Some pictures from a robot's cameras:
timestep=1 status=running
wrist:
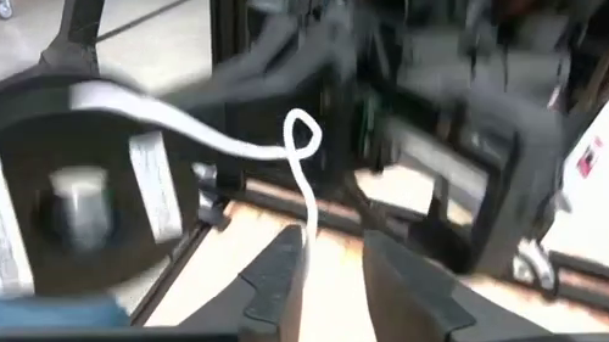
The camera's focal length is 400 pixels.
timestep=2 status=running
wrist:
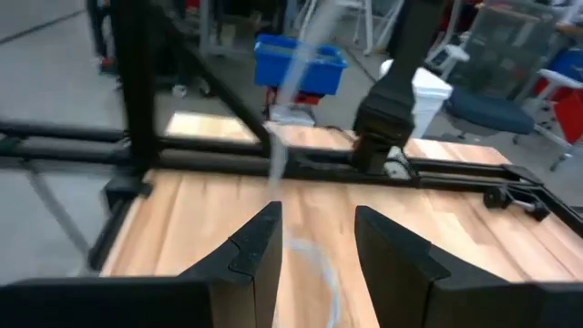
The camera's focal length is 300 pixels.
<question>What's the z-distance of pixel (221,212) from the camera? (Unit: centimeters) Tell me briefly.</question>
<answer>Roughly 40.0 cm from the viewpoint.</answer>
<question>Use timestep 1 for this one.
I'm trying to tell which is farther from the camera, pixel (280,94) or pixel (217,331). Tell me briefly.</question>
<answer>Pixel (280,94), it's more distant.</answer>
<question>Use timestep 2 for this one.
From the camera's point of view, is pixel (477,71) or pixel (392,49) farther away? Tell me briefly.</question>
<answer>Pixel (477,71), I'd say.</answer>
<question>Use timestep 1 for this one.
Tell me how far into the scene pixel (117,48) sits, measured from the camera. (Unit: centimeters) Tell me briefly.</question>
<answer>Close to 255.3 cm.</answer>
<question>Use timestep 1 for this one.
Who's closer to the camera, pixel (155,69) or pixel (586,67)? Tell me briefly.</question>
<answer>I'd say pixel (586,67).</answer>
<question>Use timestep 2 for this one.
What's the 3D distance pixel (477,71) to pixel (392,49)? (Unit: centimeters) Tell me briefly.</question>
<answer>Straight line: 194.9 cm.</answer>
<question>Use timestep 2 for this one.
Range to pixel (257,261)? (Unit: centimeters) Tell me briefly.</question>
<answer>Maybe 6.4 cm.</answer>
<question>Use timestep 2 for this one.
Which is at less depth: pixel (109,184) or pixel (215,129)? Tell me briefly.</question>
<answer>Pixel (109,184) is closer.</answer>
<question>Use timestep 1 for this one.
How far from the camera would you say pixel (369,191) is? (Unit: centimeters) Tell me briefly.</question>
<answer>About 61.9 cm.</answer>
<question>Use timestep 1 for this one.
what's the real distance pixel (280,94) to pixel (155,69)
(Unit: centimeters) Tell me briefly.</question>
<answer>Just about 247.6 cm.</answer>
